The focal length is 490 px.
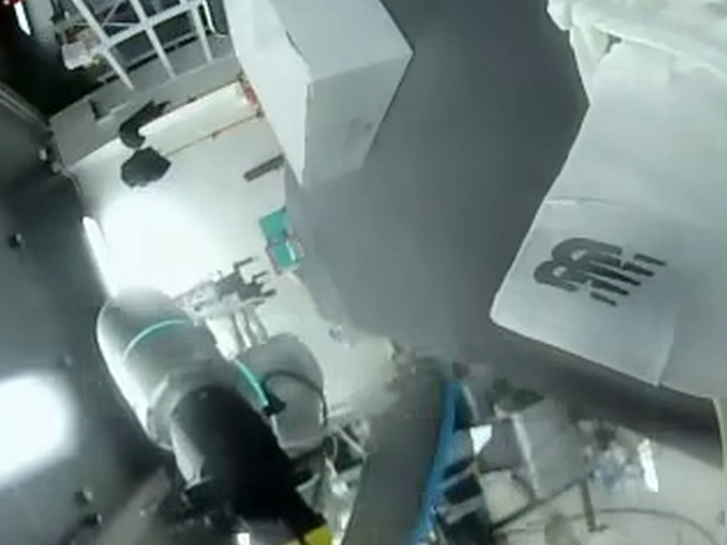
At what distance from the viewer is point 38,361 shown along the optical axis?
321.8cm

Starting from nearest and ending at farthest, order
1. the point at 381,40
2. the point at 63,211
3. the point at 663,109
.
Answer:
the point at 663,109, the point at 381,40, the point at 63,211

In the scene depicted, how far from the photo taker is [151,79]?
179.55 inches

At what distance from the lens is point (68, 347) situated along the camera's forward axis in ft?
12.83

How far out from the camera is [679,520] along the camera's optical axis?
1.28m

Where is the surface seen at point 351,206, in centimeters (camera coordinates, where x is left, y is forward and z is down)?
(2.2, 98.0, -13.3)

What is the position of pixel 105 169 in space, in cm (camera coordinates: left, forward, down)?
(263.9, 456.2, -121.0)

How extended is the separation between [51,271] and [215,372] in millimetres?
4583

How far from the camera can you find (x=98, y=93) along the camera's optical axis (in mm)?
4514

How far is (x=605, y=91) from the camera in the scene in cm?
10.3

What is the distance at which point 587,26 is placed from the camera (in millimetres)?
103

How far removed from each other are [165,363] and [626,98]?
1.277 ft

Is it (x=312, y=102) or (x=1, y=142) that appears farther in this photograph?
(x=1, y=142)

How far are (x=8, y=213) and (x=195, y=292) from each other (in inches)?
118.73

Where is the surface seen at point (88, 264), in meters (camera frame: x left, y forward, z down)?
(2.710, 4.347, -0.201)

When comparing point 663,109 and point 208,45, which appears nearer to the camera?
point 663,109

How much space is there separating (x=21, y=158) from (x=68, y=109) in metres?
0.83

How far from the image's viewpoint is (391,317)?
1.13m

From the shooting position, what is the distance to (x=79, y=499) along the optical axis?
2.92 m

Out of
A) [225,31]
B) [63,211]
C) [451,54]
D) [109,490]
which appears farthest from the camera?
[63,211]

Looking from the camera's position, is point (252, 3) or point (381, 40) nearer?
point (381, 40)

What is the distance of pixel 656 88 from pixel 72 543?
3.69 metres

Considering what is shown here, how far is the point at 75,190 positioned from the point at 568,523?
5.27 metres
